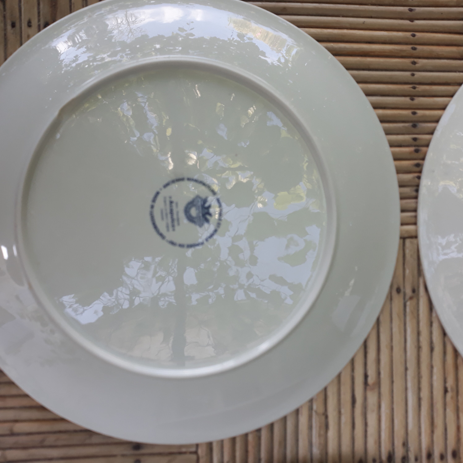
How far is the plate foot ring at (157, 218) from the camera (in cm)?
26.7
